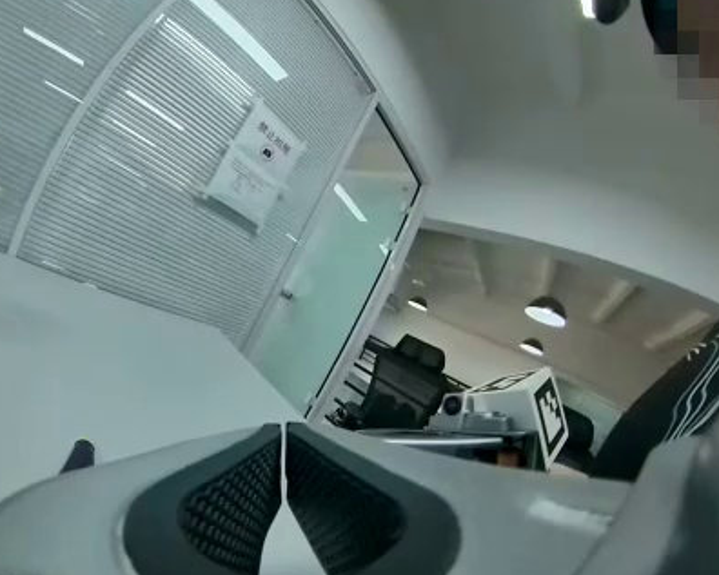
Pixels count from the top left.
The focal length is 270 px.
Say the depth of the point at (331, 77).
127.5 centimeters
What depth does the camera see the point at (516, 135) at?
220.4 centimeters
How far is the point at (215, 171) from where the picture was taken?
95.6 centimeters
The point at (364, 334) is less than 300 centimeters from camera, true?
Yes
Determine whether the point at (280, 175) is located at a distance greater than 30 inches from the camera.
Yes
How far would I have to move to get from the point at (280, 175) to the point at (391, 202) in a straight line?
115.7 centimeters
